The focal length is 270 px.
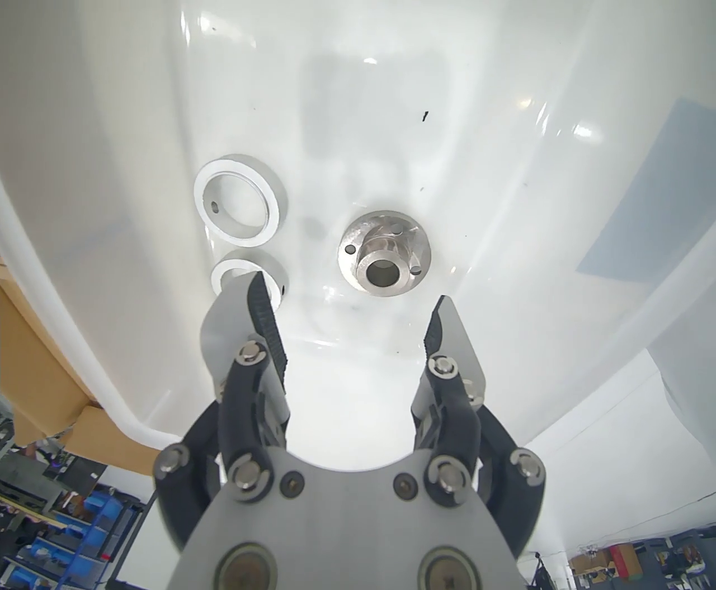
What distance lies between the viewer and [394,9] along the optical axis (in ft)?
0.330

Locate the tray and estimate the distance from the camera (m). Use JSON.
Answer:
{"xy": [475, 139], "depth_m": 0.126}

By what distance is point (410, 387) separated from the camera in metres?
0.251

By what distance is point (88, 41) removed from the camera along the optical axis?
114mm

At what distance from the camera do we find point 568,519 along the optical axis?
2.334 metres

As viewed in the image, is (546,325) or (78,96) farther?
(546,325)

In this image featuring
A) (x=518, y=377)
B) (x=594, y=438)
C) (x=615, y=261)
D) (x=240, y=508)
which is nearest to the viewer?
(x=240, y=508)

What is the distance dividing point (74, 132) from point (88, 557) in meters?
5.959

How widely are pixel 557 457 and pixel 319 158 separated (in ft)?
8.039

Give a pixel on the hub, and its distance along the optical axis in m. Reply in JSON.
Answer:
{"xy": [386, 260], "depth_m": 0.148}

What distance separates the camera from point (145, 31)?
11.2cm

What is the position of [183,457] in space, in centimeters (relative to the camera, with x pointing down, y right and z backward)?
(4.1, -4.3, -6.7)

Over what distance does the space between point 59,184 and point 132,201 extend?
4.5 centimetres

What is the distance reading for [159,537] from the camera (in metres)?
0.592

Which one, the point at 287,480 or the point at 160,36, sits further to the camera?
the point at 160,36

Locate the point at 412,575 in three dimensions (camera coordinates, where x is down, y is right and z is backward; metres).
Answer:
(0.050, 0.011, -0.045)

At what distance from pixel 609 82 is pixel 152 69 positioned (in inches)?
8.46

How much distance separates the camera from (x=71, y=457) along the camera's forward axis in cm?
238.1

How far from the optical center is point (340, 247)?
15.9 cm
